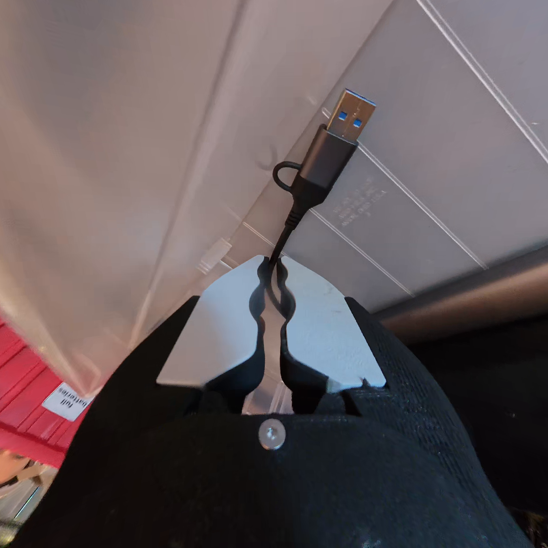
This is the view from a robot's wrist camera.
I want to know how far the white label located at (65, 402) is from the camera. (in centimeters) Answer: About 27.1 cm.
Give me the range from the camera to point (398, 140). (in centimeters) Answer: It's about 8.5 cm away.
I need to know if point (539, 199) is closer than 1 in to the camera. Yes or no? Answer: No.
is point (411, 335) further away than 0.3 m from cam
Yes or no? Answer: No.
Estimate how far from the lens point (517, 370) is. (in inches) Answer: I'd say 4.0 in.
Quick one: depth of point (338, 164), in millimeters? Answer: 91 mm, roughly.
